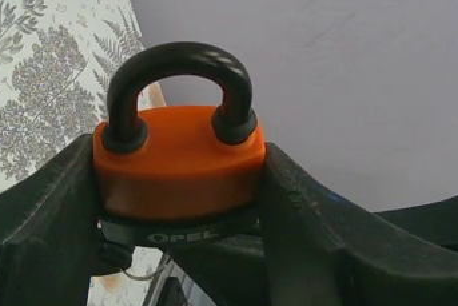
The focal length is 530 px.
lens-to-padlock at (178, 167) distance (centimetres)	12.1
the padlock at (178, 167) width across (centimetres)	4.1
